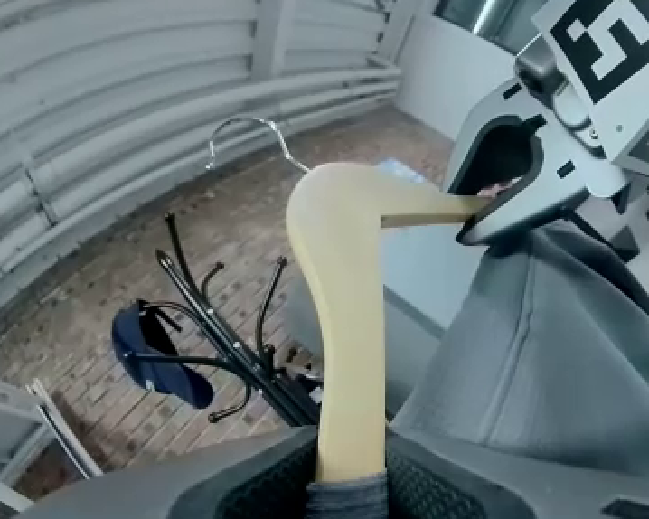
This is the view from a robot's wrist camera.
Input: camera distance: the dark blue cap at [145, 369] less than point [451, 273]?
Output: yes
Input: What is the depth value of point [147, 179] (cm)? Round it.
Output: 122 cm, roughly.
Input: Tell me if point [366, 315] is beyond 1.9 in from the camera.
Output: yes
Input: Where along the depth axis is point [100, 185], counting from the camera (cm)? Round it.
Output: Somewhere near 102 cm.
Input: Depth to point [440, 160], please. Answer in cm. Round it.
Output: It's 257 cm away.
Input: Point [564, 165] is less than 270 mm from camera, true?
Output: yes
